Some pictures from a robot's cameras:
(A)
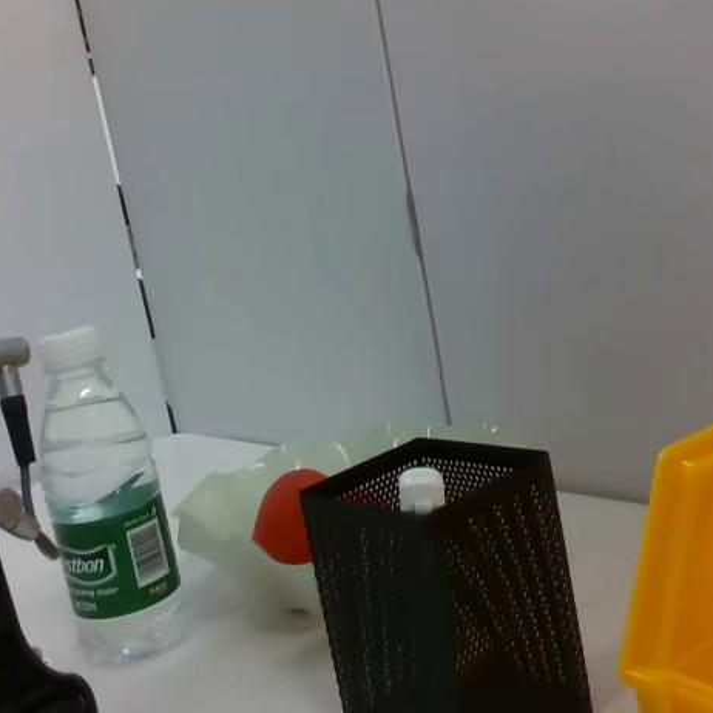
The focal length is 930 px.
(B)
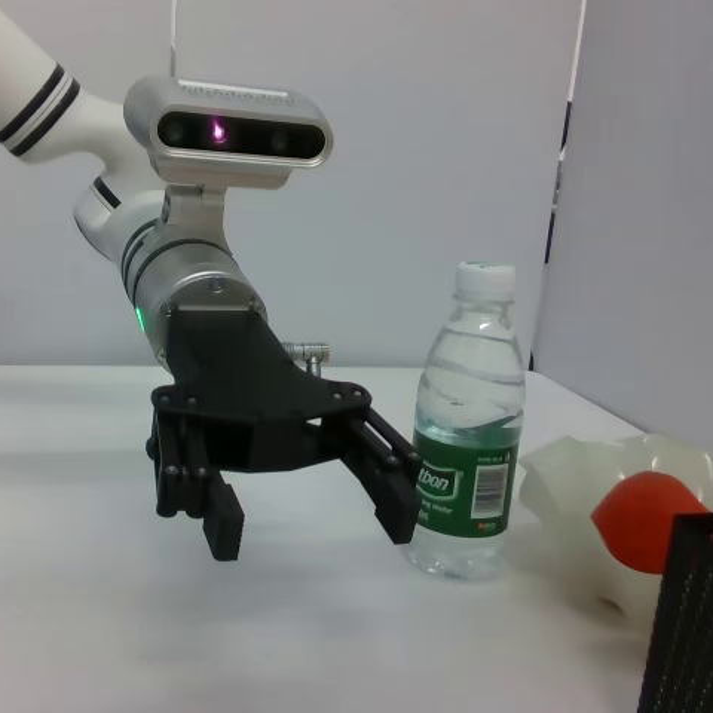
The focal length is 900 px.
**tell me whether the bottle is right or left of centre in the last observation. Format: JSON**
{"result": "right"}

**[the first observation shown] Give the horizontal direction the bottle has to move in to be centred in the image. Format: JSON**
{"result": "right"}

